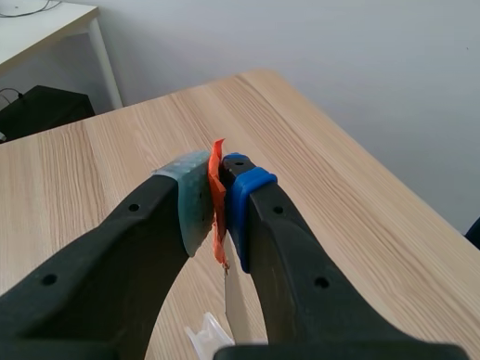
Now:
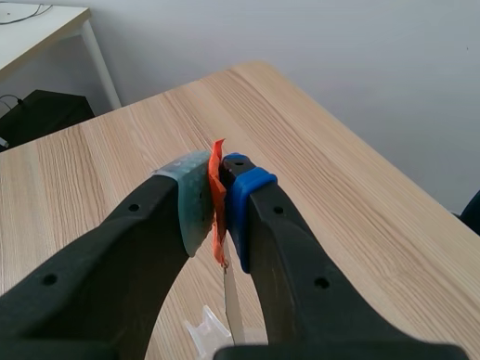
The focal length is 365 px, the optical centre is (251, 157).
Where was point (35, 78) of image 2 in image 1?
[38, 73]
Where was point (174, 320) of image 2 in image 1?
[171, 327]
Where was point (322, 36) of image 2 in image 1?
[330, 48]
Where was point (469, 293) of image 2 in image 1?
[476, 315]
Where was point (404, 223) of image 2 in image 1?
[411, 239]
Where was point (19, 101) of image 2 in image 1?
[20, 95]
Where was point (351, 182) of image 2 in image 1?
[357, 195]
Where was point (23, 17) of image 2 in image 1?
[31, 11]
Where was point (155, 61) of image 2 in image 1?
[160, 64]
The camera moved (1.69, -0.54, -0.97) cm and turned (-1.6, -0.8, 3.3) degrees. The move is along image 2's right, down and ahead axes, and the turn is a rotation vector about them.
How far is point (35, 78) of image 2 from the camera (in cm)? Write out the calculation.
Match in image 1: (38, 73)
Lens distortion: small
With the camera's turn undone = (38, 73) rotated by (1.6, 0.8, -3.3) degrees = (39, 75)
Parallax in x = 39 - 35 = 4 px, too small to triangulate
Estimated depth ~ 143.0 cm
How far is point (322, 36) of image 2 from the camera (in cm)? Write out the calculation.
Match in image 1: (330, 48)
Lens distortion: small
With the camera's turn undone = (330, 48) rotated by (1.6, 0.8, -3.3) degrees = (329, 32)
Parallax in x = 329 - 322 = 7 px, too small to triangulate
Estimated depth ~ 96.2 cm
